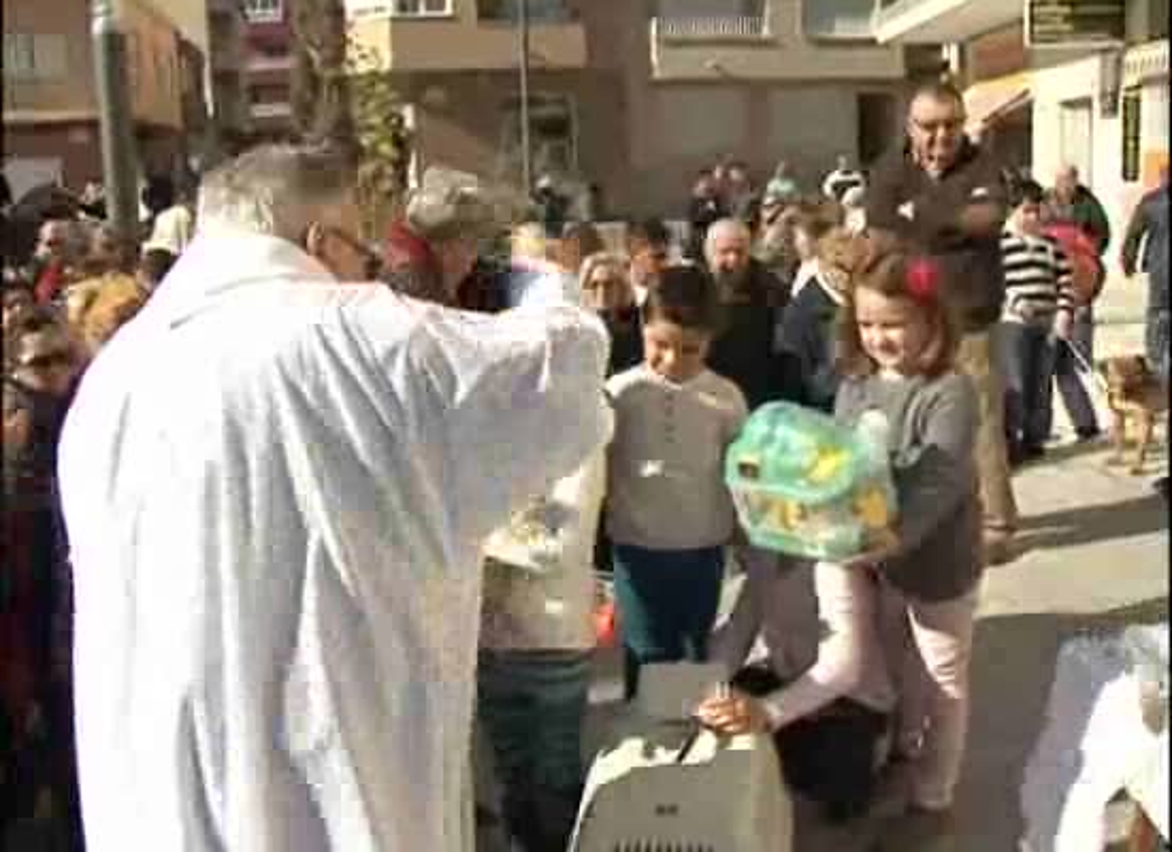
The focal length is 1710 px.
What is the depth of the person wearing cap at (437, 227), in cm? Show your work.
Endpoints: (468, 172), (411, 295)
Actual span ≈ 22.8 cm
Span in pixels = sqrt((468 - 411)^2 + (295 - 172)^2) = 136 px
Depth = focal length * actual span / span in pixels = 1710 * 22.8 / 136 = 286.7 cm
